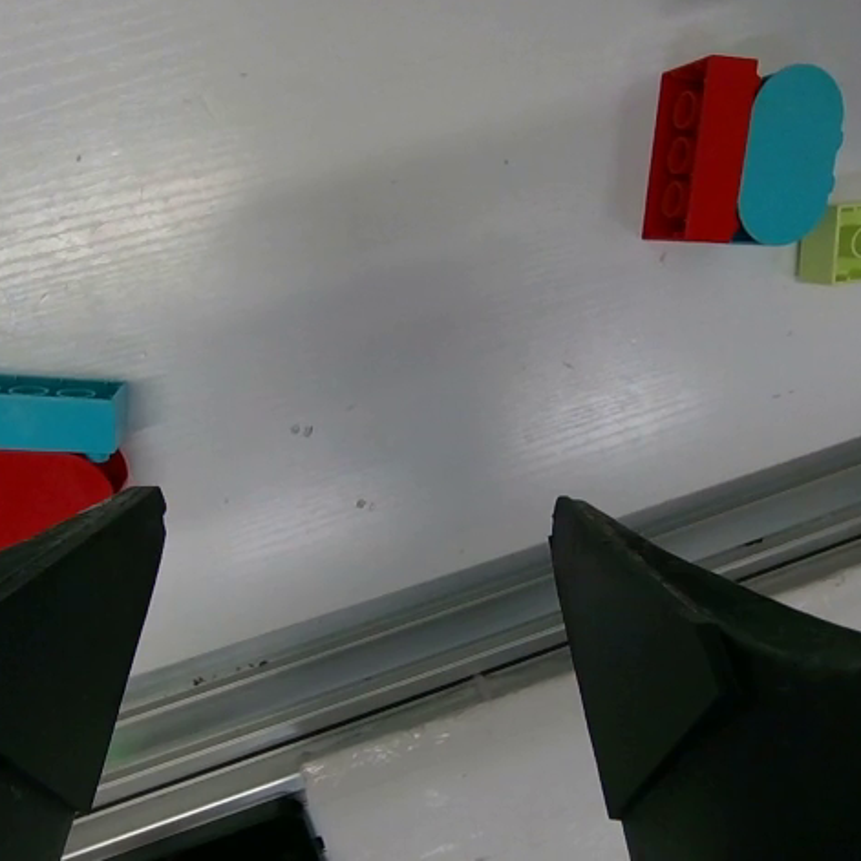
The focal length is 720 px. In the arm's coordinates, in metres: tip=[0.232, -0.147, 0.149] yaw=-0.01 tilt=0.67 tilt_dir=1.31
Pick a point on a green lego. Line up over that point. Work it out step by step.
Green lego: pixel (854, 244)
Where the gripper would land: (299, 390)
Offset right in the picture ~ 0.223 m
Offset up in the picture ~ 0.058 m
Picture right, in the arm's axes = (cos(yaw), sin(yaw)) = (cos(-0.01), sin(-0.01)) = (1.000, -0.010)
Picture up, in the arm's axes = (-sin(yaw), cos(yaw)) = (0.010, 1.000)
Move = offset right * picture right + offset up * picture up = 0.223 * (1.000, -0.010) + 0.058 * (0.010, 1.000) = (0.224, 0.056) m
Target = tip + move = (0.232, -0.147) + (0.224, 0.056) = (0.456, -0.091) m
Length of the move = sqrt(0.224**2 + 0.056**2) = 0.231 m
Lined up to begin with (within 0.02 m)? 0.231 >= 0.02, so no
